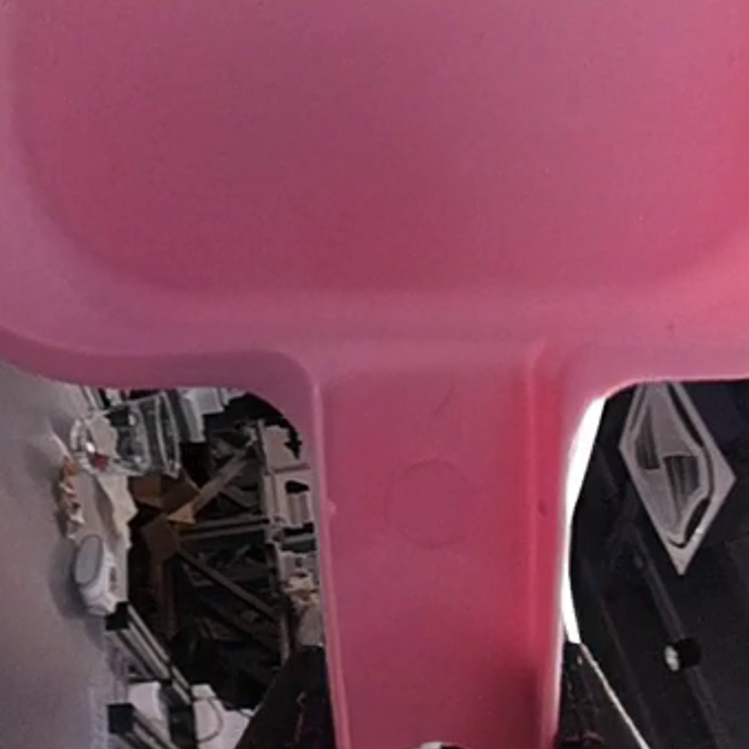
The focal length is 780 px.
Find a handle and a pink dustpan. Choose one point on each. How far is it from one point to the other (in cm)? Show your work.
Handle: pixel (441, 454), depth ≈ 7.1 cm
Pink dustpan: pixel (428, 104), depth ≈ 10.8 cm
Gap across the image ≈ 4.2 cm
Depth gap = 10.8 - 7.1 = 3.7 cm
Total distance = √(gap across the image² + depth gap²) = √(4.2² + 3.7²) = 5.6 cm
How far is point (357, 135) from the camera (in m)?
0.108
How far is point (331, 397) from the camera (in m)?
0.070
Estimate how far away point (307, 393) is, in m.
0.070
